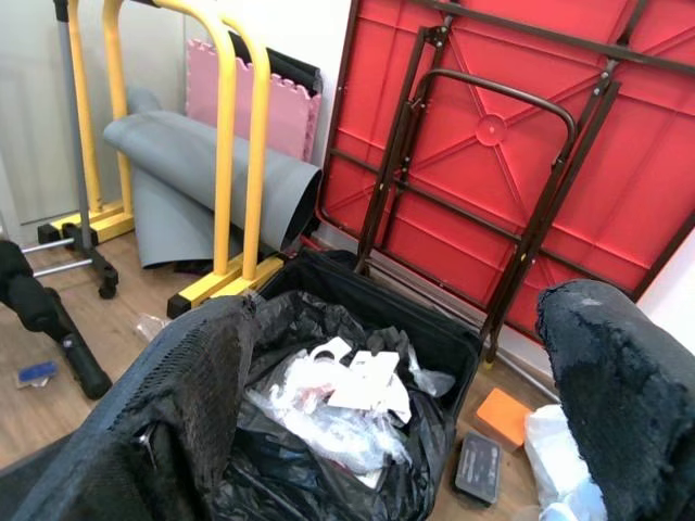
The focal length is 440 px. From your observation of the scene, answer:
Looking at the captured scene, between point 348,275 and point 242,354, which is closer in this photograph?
point 242,354

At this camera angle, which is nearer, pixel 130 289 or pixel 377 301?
pixel 377 301

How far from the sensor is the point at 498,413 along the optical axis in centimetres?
107.5

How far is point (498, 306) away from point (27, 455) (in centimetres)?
101.8

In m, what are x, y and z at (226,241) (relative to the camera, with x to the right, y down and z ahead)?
(-0.340, -0.041, 1.228)

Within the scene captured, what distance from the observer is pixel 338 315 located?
0.992 metres

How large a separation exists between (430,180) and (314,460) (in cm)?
70.0

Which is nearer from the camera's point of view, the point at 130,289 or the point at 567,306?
the point at 567,306

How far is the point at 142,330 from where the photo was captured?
106.7cm

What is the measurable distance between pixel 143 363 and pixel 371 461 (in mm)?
782

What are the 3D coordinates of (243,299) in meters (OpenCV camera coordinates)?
(-0.023, 0.009, 0.097)

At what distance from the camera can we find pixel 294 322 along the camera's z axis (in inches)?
38.19

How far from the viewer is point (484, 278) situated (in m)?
1.112

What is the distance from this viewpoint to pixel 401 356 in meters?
0.923

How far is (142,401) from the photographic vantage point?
6.3cm

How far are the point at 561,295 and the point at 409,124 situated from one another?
3.328 ft

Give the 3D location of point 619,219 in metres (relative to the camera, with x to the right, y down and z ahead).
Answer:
(0.554, -0.075, 0.900)

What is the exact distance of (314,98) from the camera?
1262 millimetres

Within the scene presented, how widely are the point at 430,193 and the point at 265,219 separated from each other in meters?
0.450

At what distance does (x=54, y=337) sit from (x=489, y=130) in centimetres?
106.6

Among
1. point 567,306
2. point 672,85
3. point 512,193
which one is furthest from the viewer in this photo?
point 512,193

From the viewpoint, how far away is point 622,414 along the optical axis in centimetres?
7.2

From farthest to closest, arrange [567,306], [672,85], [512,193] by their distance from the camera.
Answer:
[512,193] > [672,85] > [567,306]
